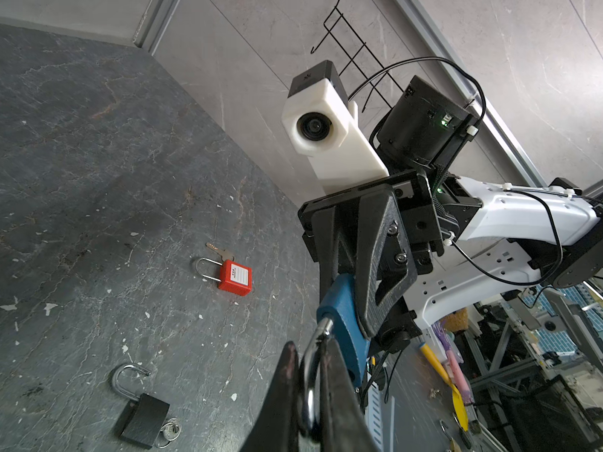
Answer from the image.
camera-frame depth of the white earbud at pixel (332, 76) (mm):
Not in the image
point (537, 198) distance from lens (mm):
298
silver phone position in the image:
Not in the image
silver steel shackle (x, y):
(312, 376)
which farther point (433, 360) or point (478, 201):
point (433, 360)
